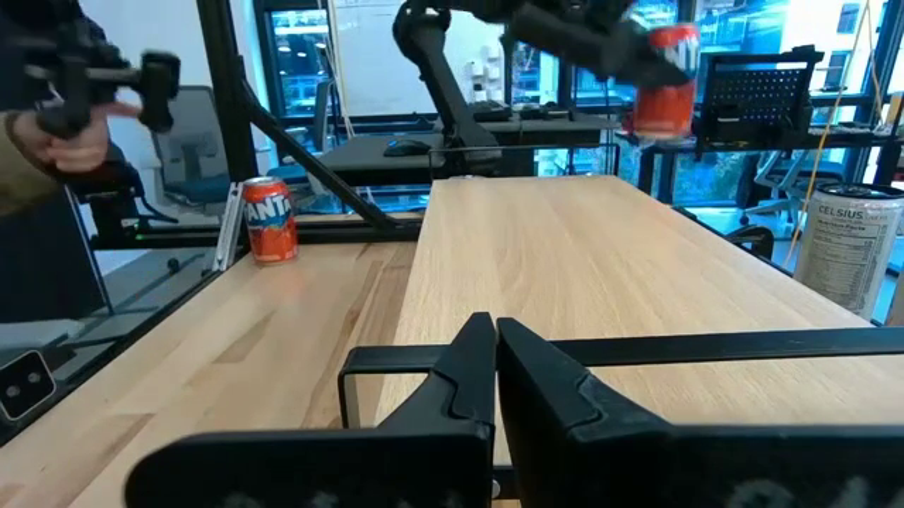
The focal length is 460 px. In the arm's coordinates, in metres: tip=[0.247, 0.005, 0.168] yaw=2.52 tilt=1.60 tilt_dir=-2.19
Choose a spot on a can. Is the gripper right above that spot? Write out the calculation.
Can: at (855, 209)
Going straight down, the gripper lands: below the image
Error right in the image ≈ 0.287 m
Error up in the image ≈ 0.239 m
Image right, in the arm's axes = (cos(yaw), sin(yaw)) = (cos(2.52), sin(2.52)) = (-0.813, 0.582)
Image up, in the arm's axes = (-sin(yaw), cos(yaw)) = (-0.582, -0.813)
Move = error right × image right + error up × image up = 0.287 × (-0.813, 0.582) + 0.239 × (-0.582, -0.813) = (-0.372, -0.027) m
Target = tip + move = (0.247, 0.005) + (-0.372, -0.027) = (-0.125, -0.022) m
Distance to move = √((-0.372)² + (-0.027)²) = 0.373 m
Lined up (within 0.02 m)? 0.373 ≥ 0.02, so no
